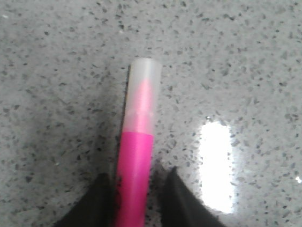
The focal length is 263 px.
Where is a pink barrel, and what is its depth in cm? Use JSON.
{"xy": [134, 199], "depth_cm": 10.9}
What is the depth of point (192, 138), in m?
0.127
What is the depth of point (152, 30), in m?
0.134
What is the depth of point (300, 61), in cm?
12.8
